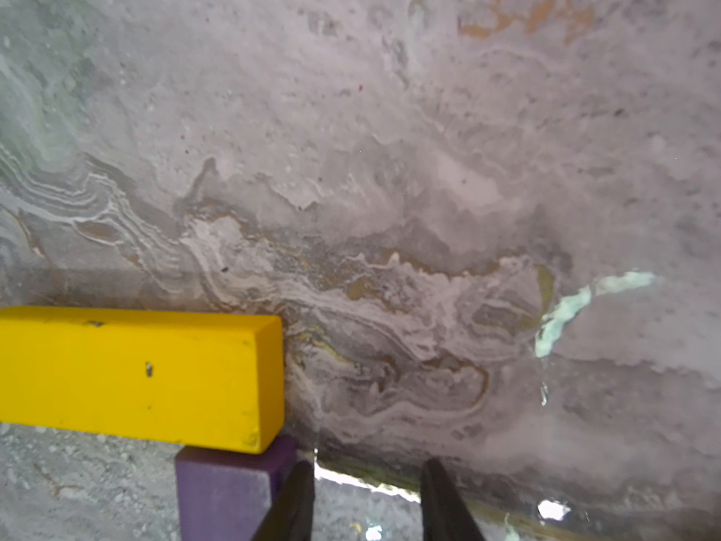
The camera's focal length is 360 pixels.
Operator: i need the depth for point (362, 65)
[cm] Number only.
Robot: 8.8
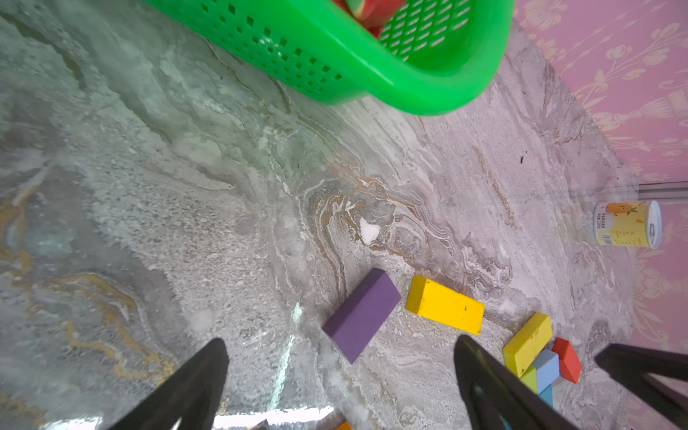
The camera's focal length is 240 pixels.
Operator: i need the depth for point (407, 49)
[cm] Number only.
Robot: 15.7
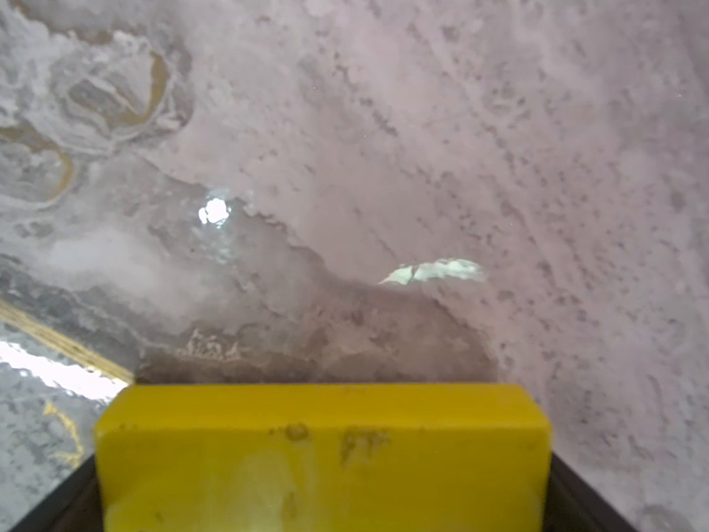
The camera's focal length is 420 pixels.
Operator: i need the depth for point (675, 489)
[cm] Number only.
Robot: 11.9
